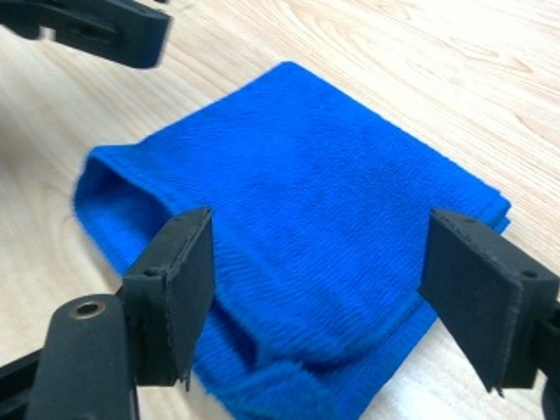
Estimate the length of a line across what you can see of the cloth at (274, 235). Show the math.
True size ≈ 15.3 cm
Endpoints: (146, 139), (416, 342)
Size in pixels = √((416 − 146)² + (342 − 139)²) = 338 px
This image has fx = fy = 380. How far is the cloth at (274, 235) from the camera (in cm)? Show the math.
Depth = focal length × true size / size in pixels = 380 × 15.3 / 338 = 17.2 cm
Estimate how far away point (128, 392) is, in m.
0.048
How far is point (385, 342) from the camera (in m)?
0.142
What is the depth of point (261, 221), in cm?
17.1
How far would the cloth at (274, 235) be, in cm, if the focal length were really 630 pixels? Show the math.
Depth = focal length × true size / size in pixels = 630 × 15.3 / 338 = 28.5 cm
